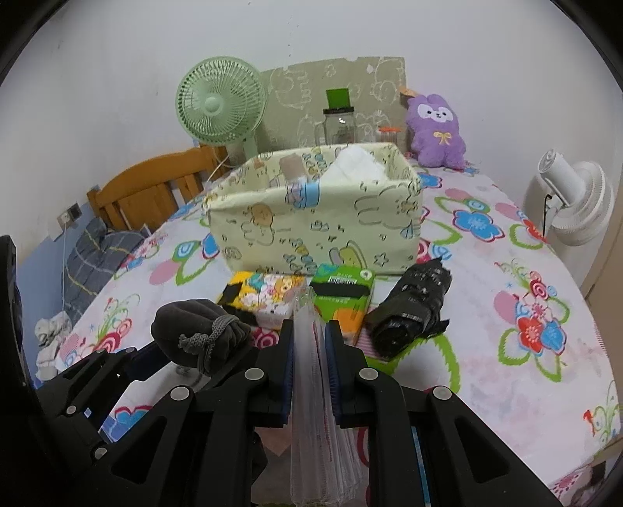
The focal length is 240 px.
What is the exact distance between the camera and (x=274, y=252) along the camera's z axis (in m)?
0.23

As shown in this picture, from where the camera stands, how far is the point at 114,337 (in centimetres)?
21.6

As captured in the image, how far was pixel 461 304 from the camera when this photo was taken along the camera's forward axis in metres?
0.18

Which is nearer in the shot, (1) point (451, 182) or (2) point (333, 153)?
(2) point (333, 153)

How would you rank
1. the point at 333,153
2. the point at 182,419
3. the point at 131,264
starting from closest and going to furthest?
the point at 182,419, the point at 333,153, the point at 131,264

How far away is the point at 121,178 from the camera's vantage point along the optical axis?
761 millimetres

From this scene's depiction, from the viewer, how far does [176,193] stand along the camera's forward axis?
31.43 inches

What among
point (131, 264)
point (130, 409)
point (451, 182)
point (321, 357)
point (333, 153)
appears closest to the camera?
point (321, 357)

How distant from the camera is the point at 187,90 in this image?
362 millimetres

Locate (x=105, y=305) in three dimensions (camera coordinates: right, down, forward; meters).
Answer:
(-0.315, 0.059, 0.266)

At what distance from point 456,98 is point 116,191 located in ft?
4.46

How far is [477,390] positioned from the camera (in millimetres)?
123

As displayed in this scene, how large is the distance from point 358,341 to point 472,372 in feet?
0.31

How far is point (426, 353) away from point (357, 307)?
0.217ft

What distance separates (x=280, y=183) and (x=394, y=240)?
0.20m

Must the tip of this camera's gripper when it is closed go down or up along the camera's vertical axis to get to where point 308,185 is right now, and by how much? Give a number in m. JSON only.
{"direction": "up", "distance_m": 0.099}

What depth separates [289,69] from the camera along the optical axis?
0.48m

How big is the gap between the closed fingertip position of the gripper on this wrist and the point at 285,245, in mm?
108

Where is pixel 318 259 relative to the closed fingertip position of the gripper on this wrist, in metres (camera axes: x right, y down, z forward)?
(0.007, -0.043, 0.094)

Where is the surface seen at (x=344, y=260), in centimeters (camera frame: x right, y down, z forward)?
(3.2, -0.6, 21.9)

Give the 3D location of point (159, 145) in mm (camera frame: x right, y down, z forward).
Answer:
(-553, -450, 675)

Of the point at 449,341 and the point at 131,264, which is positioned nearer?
the point at 449,341

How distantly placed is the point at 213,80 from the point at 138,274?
1.306 ft

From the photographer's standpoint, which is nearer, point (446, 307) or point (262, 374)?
point (262, 374)

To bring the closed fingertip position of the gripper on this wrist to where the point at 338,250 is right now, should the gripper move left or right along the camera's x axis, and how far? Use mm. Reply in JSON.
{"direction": "right", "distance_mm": 25}

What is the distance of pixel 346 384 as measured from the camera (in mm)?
71

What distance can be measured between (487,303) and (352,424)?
7.44 inches
